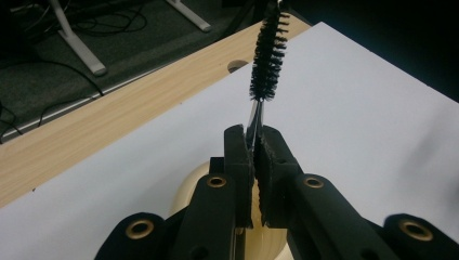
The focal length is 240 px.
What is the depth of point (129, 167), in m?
0.283
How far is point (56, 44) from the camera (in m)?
1.333
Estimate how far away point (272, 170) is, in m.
0.080
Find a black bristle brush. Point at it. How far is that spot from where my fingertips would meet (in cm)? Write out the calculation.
Where the fingertips would meet: pixel (249, 145), depth ≈ 11.4 cm
Black bristle brush: pixel (270, 49), depth ≈ 9.1 cm
Forward = object depth - fingertip depth = 9.1 - 11.4 = -2.3 cm
Right of the fingertips ≈ 0.6 cm
Down from the fingertips ≈ -3.9 cm
Total distance = √(forward² + right² + down²) = √((-2.3)² + 0.6² + (-3.9)²) = 4.6 cm
